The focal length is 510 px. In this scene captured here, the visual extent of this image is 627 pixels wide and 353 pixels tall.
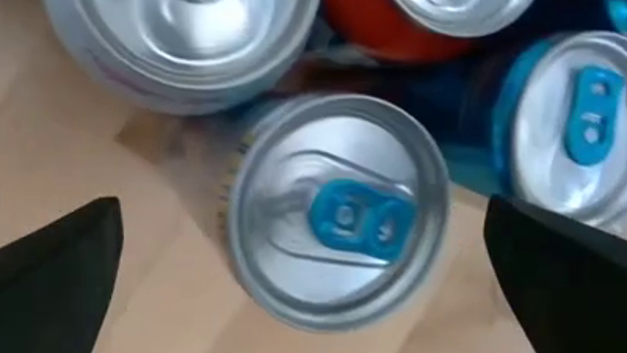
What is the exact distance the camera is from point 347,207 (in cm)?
11.5

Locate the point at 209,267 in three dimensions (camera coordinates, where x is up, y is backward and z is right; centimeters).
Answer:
(-4.3, -24.3, -5.1)

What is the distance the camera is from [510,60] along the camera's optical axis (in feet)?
0.44

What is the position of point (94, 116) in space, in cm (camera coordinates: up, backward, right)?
(2.6, -21.1, -9.5)

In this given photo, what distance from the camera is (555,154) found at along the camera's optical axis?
13.6cm

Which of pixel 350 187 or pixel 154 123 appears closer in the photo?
pixel 350 187

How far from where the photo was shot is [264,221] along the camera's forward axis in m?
0.11

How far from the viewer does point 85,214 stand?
92mm

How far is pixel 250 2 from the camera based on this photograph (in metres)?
0.11

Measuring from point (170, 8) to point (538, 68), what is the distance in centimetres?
9.1

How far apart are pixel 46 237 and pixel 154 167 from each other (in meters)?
0.15

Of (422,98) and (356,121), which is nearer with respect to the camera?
(356,121)

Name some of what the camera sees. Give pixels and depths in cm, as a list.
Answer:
- blue-tabbed can [339,214]: 11.4 cm

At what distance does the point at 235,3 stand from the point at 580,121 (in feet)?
0.30

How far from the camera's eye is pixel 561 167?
0.449 feet

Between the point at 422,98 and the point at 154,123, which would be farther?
the point at 154,123

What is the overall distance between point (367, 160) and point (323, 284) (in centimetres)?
2.9

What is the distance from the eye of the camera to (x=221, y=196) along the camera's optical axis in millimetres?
107
